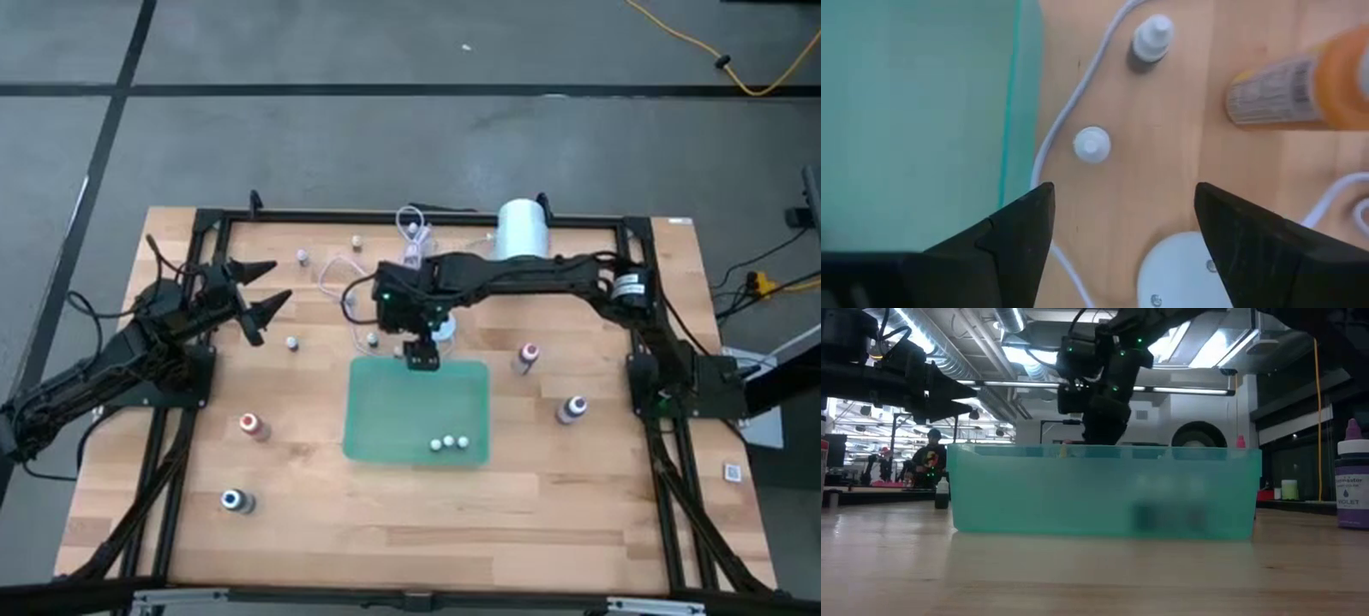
- distance the white-capped bottle near (x=1091, y=143) to the surface at (x=986, y=82): 81 mm.
- distant one of the surface at (x=877, y=28), the white-capped bottle near (x=1091, y=143): The surface at (x=877, y=28).
- true distance the surface at (x=878, y=108) to the surface at (x=920, y=156): 37 mm.
- the surface at (x=1089, y=43) distance from viewpoint: 160 mm.
- the surface at (x=986, y=82) depth value: 163 mm.
